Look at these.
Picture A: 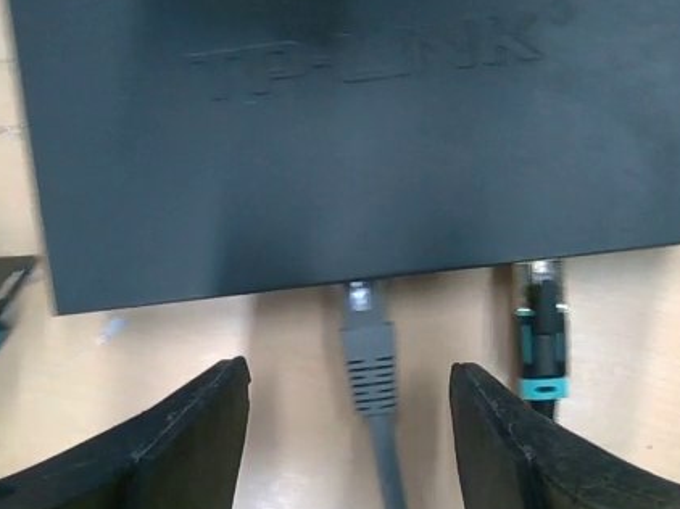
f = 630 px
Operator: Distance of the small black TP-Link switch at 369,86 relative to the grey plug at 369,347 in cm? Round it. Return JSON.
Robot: {"value_cm": 6}
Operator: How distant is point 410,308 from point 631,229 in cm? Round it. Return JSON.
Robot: {"value_cm": 6}
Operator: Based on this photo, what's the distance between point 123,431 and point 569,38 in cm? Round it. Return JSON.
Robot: {"value_cm": 12}
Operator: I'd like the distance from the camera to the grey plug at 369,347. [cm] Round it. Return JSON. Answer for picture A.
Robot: {"value_cm": 15}
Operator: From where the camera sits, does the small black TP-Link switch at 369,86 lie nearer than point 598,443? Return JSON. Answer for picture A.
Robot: {"value": true}
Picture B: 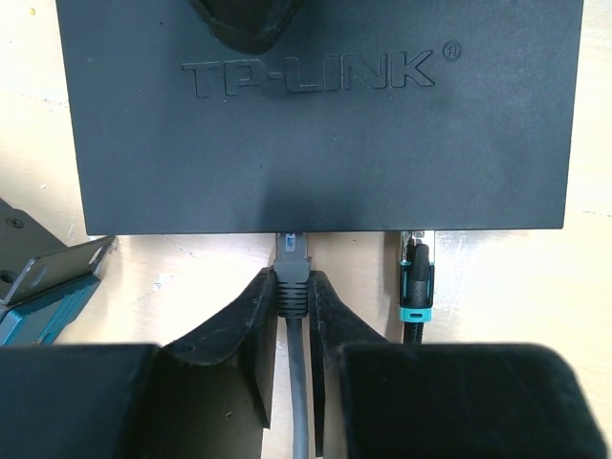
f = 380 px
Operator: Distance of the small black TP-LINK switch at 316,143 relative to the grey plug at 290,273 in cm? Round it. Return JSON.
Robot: {"value_cm": 5}
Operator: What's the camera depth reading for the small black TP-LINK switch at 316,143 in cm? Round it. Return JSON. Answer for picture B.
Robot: {"value_cm": 11}
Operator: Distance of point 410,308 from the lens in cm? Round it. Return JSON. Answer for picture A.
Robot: {"value_cm": 17}
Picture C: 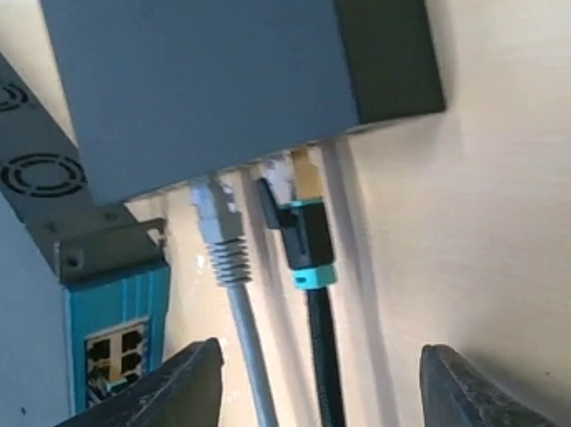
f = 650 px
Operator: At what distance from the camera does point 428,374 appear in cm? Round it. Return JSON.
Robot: {"value_cm": 14}
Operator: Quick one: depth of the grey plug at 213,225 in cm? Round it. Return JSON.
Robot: {"value_cm": 19}
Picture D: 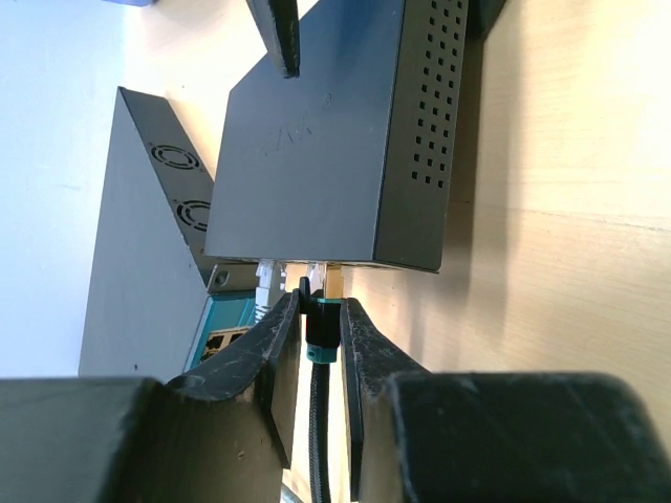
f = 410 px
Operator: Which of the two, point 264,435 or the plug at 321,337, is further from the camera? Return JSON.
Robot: {"value": "plug at 321,337"}
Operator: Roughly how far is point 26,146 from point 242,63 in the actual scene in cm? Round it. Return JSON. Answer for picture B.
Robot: {"value_cm": 10}
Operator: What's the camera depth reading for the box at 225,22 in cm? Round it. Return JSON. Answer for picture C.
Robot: {"value_cm": 15}
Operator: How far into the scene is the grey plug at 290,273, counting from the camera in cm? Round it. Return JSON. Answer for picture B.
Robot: {"value_cm": 14}
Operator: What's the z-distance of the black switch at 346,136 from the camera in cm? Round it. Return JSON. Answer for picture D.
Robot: {"value_cm": 12}
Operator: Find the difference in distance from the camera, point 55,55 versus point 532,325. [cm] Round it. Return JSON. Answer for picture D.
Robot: {"value_cm": 38}
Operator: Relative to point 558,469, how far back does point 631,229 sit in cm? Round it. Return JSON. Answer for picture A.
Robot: {"value_cm": 6}
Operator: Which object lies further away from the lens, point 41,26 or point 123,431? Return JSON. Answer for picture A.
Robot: {"value": "point 41,26"}
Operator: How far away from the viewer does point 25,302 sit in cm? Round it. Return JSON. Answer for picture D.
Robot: {"value_cm": 54}
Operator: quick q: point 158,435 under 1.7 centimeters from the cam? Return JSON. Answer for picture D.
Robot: {"value": false}
